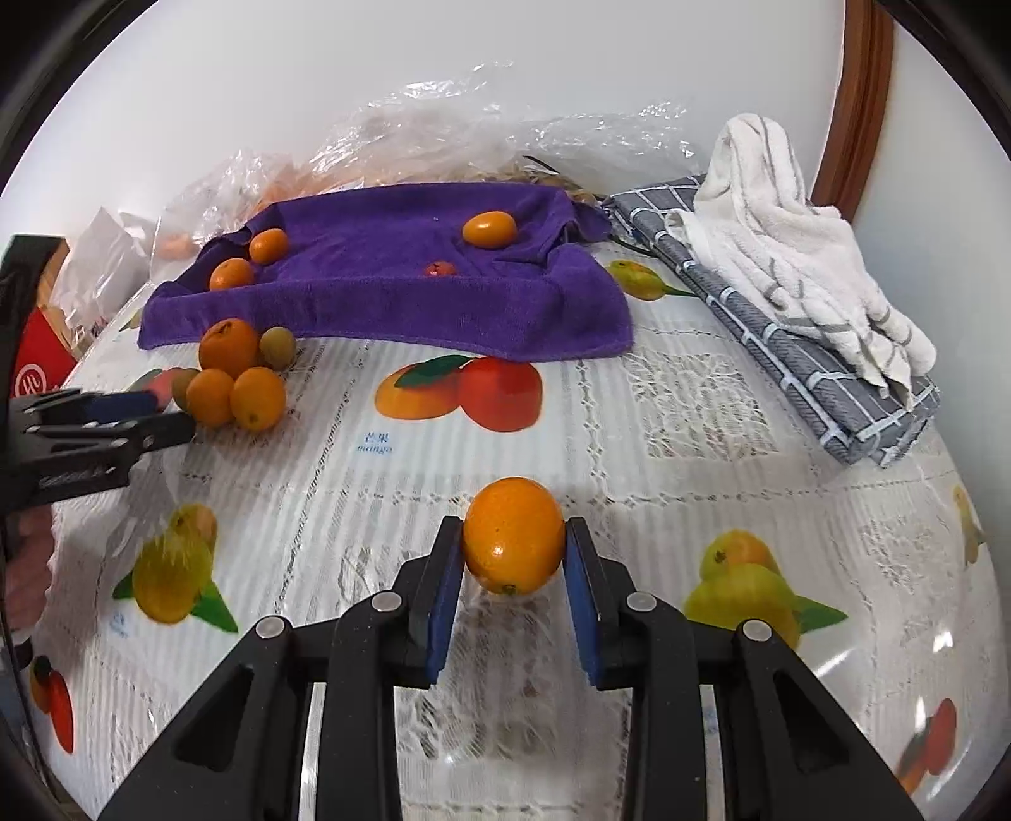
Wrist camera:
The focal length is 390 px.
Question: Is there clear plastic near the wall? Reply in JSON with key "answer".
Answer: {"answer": "yes"}

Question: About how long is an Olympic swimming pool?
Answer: 50 metres

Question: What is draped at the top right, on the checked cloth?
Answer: A white towel

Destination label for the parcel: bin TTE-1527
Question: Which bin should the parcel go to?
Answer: TTE-1527

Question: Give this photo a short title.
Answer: Gripper holding an orange fruit

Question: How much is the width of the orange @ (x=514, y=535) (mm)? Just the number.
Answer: 28

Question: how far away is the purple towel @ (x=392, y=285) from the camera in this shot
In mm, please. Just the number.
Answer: 196

